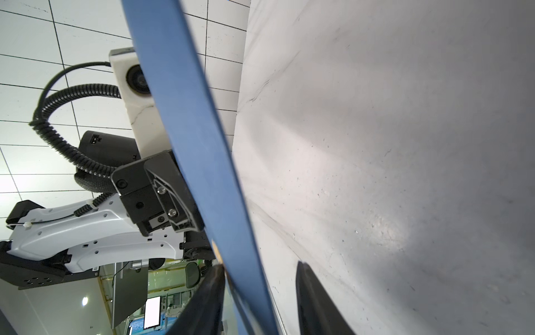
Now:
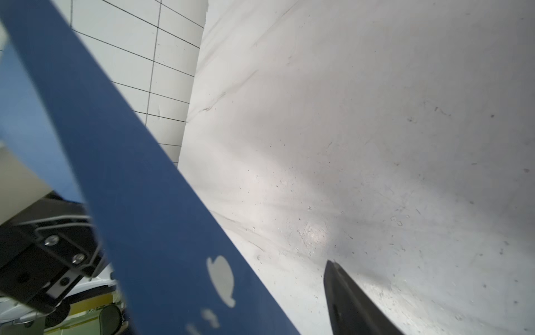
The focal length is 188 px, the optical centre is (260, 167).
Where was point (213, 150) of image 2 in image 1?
[258, 144]
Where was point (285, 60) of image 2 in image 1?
[332, 34]
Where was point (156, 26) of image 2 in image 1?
[205, 19]
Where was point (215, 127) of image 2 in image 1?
[260, 119]
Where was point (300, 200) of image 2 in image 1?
[344, 217]
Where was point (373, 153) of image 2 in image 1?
[461, 174]
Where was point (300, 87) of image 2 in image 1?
[350, 70]
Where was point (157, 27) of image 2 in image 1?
[206, 19]
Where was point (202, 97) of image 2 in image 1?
[248, 86]
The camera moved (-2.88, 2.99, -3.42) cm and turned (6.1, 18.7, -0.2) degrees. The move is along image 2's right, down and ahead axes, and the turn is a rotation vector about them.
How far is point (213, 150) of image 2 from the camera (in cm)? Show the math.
In image 1: (258, 144)
Lens distortion: small
Without the rotation = (258, 144) rotated by (-6.1, -18.7, 0.2) degrees = (194, 163)
Parallax in x = 194 - 213 = -19 px
Pixels from centre = 194 - 260 = -66 px
Depth = (focal length × move right - pixels from centre × move ahead) / parallax = (188 × (-2.88) - (-66) × (-3.42)) / (-19) = (-541.44 - 225.72) / (-19) = -767.16 / (-19) = 40.4 cm
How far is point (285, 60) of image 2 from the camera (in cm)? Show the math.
In image 1: (332, 34)
Lens distortion: small, but non-square pixels can throw off triangulation
Estimated depth ≈ 26.9 cm
